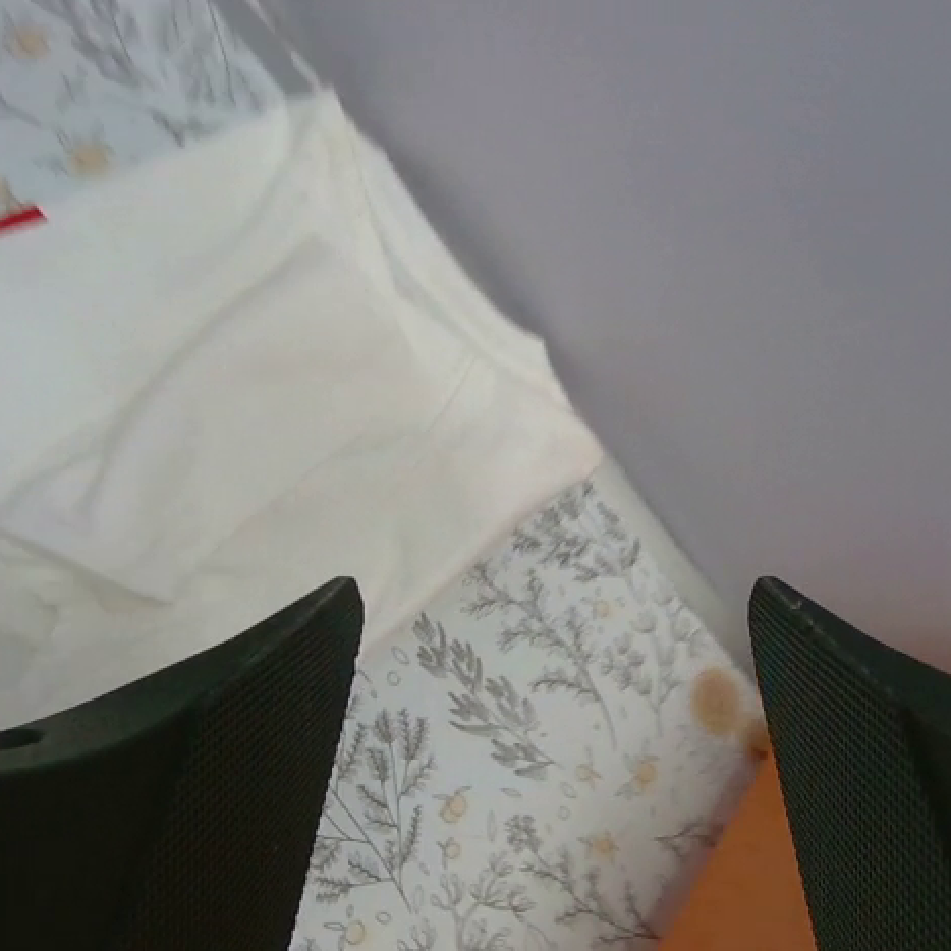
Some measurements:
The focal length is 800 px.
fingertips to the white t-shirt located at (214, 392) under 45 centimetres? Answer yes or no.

yes

